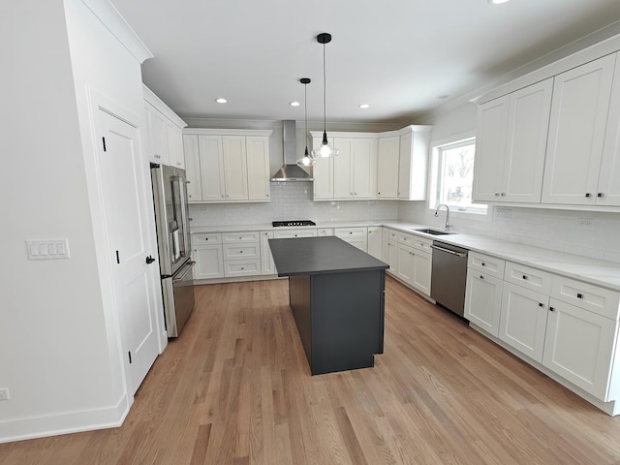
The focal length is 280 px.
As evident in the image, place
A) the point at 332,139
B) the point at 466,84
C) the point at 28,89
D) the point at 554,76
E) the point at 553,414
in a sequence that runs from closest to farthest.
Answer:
1. the point at 28,89
2. the point at 553,414
3. the point at 554,76
4. the point at 466,84
5. the point at 332,139

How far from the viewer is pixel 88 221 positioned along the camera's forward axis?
5.31 feet

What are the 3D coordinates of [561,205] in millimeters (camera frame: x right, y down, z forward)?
(2055, -218, 2250)

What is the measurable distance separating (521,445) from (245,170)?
4444mm

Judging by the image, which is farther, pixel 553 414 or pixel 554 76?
pixel 554 76

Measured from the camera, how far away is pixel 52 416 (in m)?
1.73

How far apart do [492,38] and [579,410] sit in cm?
283

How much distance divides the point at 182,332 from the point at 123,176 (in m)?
1.80

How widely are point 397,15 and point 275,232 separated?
3.29m

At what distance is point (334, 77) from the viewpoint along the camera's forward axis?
9.92ft

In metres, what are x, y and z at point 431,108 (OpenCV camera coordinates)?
(1.88, -1.93, 4.26)

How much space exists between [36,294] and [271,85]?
9.46ft

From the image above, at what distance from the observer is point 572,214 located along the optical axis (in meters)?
2.48

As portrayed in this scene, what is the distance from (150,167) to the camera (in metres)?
2.49

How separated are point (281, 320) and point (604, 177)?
3.11 m

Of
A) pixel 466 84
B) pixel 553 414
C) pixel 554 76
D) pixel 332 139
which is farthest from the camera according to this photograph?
pixel 332 139

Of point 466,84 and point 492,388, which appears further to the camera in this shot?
point 466,84

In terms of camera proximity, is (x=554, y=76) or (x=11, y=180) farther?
(x=554, y=76)

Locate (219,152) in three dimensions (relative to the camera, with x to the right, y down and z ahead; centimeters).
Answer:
(-148, -130, 449)

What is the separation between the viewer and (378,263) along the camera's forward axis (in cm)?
223

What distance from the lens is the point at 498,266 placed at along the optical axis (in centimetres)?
257

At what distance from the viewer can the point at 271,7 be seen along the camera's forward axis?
1.83 metres

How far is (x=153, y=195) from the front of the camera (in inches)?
98.7
